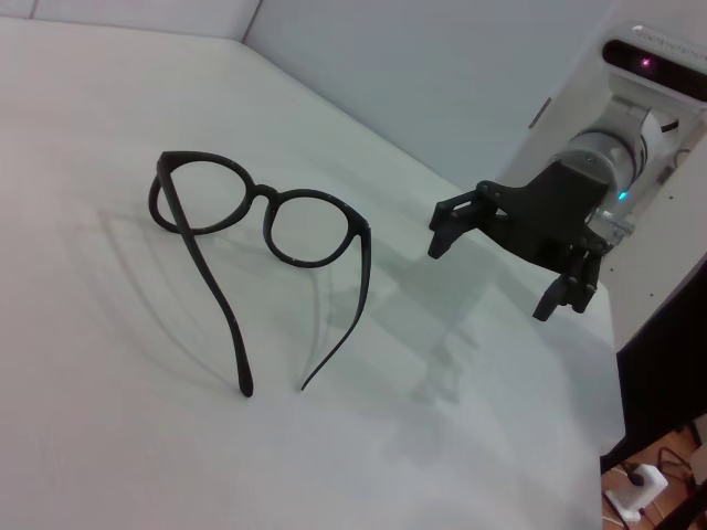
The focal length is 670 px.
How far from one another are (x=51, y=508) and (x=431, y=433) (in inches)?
8.24

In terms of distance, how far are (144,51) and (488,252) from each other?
16.06 inches

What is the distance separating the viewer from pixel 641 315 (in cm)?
189.8

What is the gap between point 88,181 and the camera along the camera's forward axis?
0.409m

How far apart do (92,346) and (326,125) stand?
1.866 ft

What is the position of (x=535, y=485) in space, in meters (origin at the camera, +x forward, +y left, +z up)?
(0.384, -0.107, -0.123)

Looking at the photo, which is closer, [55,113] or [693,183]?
[55,113]

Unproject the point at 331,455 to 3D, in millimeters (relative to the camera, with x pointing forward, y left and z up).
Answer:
(315, 7, -88)

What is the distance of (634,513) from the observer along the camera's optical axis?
6.370ft

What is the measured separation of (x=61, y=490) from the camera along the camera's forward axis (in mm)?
229

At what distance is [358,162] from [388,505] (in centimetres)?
50.1

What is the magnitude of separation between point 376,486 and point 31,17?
498 mm

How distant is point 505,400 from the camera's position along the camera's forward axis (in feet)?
1.486

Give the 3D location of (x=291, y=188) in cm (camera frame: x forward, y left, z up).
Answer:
(57.9, 4.8, 6.9)

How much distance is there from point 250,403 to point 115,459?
0.251ft

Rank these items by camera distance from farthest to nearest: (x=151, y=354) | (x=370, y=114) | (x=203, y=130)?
(x=370, y=114)
(x=203, y=130)
(x=151, y=354)

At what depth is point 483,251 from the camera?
714 mm

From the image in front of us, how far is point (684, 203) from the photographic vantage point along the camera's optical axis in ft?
5.905

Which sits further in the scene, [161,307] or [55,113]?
[55,113]

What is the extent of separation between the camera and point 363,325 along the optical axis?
1.440ft

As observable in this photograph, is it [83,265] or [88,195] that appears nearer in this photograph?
[83,265]

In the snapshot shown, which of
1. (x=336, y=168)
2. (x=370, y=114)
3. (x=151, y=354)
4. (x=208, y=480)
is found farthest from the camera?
(x=370, y=114)

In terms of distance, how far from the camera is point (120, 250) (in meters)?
0.366
